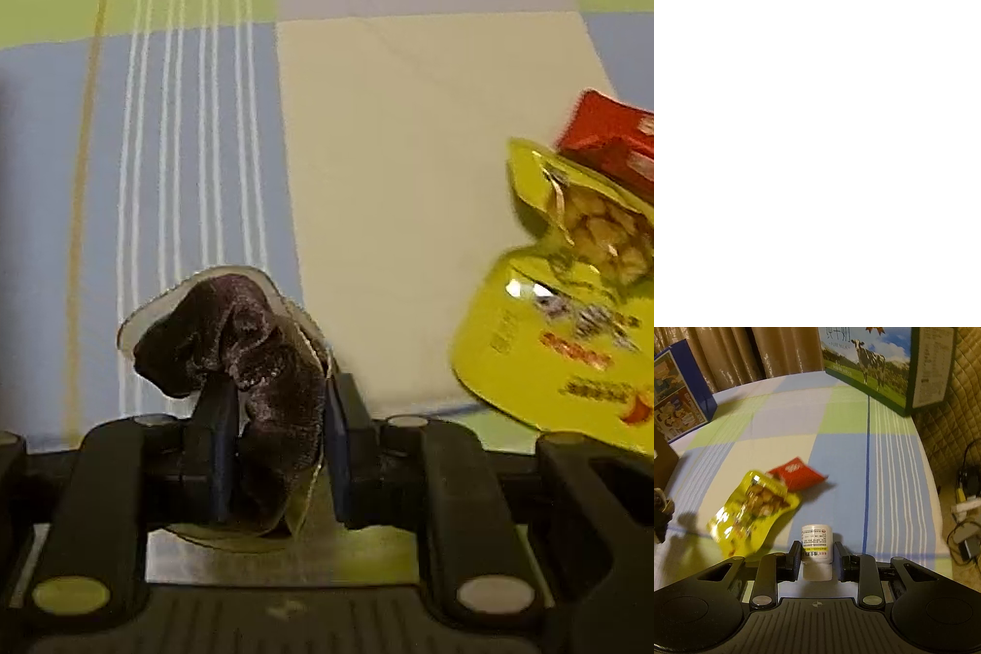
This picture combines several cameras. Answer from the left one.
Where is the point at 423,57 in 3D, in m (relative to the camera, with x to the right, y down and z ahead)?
(0.041, -0.110, 0.282)

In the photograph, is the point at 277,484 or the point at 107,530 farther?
the point at 277,484

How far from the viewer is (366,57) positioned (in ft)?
0.918

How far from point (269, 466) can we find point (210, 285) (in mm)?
40

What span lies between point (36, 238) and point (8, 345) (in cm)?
4.0

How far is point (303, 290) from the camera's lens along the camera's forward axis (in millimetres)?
238

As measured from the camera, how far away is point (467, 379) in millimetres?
222

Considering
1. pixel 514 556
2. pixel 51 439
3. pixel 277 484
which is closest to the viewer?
pixel 514 556

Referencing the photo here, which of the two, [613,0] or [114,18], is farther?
[613,0]

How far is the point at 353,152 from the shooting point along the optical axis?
26.1cm

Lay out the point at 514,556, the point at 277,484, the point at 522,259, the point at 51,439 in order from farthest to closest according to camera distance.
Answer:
the point at 522,259
the point at 51,439
the point at 277,484
the point at 514,556

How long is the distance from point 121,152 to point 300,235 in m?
0.073

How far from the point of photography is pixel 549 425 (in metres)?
0.222

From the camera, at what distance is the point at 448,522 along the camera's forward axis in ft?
0.260

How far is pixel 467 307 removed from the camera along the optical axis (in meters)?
0.241

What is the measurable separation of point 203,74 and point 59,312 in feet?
0.366

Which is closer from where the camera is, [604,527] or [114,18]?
[604,527]

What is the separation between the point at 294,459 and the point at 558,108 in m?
0.206

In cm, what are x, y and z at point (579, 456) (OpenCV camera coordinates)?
(3.5, 1.9, 9.7)

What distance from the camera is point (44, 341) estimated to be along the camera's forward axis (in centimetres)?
22.1

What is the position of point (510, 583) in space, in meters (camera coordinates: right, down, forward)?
(0.018, 0.026, 0.067)

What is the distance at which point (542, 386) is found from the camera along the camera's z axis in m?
0.225

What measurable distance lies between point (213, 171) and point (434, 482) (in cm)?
18.7
